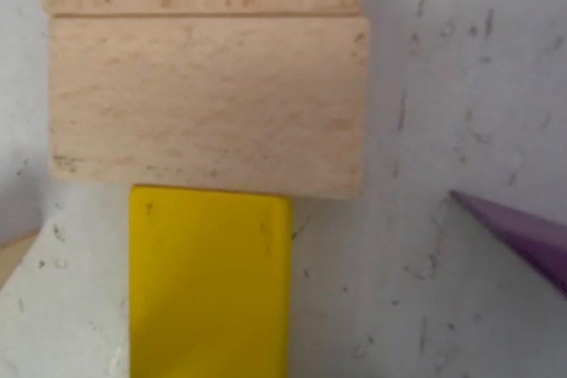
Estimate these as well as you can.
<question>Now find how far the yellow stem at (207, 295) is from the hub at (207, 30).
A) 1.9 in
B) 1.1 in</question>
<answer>A)</answer>
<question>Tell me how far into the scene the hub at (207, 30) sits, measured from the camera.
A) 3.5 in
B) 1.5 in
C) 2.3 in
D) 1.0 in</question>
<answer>A)</answer>
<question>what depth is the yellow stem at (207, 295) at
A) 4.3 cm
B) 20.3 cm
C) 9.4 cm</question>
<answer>C)</answer>
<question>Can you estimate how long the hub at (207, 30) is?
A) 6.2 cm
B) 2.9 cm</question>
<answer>A)</answer>
